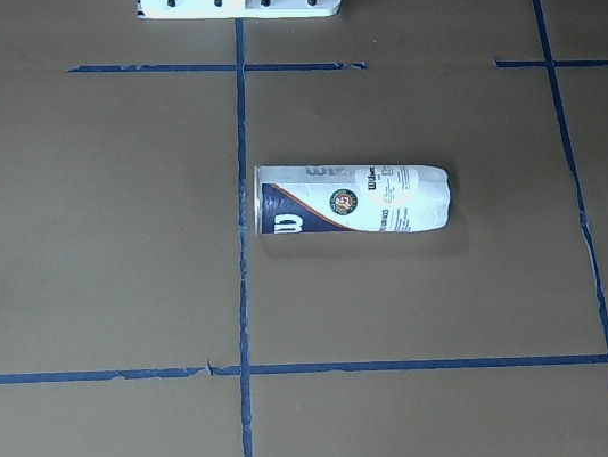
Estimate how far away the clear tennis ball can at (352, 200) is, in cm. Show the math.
Edges: (254, 200), (451, 200)
Real size ≈ 21.5 cm
Size in the image = 451 - 254 = 197 px
Focal length ≈ 790 px
Distance = focal length * real size / size in the image = 790 * 21.5 / 197 = 86.2 cm
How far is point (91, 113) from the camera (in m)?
0.955
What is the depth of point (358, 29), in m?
1.025
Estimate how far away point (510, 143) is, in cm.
97.0
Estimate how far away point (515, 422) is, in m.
0.823
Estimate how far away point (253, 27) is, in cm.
102.1
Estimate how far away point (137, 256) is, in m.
0.882
